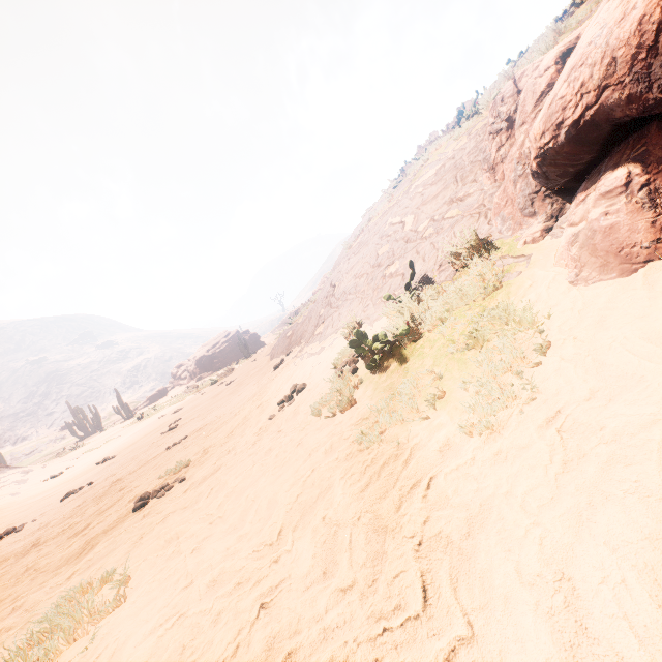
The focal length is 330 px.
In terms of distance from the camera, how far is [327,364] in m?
6.13

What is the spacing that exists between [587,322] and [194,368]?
1964 inches

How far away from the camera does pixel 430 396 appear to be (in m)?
2.83

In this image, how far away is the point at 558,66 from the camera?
150 inches

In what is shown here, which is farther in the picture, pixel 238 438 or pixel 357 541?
pixel 238 438

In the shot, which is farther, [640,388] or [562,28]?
[562,28]

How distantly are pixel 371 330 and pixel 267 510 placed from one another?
3.38 m

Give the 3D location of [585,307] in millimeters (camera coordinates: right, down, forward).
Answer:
(1912, -175, 2482)

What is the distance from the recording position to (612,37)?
7.35ft

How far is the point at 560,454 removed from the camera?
1682 millimetres

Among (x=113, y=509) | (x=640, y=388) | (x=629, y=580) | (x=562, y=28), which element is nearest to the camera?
(x=629, y=580)

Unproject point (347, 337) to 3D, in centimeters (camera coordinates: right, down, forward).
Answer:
(31, 13, 638)

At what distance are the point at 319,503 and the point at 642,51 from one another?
12.6ft

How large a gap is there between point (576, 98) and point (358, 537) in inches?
142

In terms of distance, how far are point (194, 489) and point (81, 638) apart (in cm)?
202

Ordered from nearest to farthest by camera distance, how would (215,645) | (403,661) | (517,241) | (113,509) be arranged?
(403,661) < (215,645) < (517,241) < (113,509)

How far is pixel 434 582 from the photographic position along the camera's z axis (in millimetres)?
1551

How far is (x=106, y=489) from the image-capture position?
7.47 metres

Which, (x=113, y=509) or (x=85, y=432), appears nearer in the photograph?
(x=113, y=509)

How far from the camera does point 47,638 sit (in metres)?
2.52

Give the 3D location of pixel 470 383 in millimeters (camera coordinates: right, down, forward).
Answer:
(1093, 410, 2600)

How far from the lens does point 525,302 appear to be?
3.02m

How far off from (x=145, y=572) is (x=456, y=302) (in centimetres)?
424
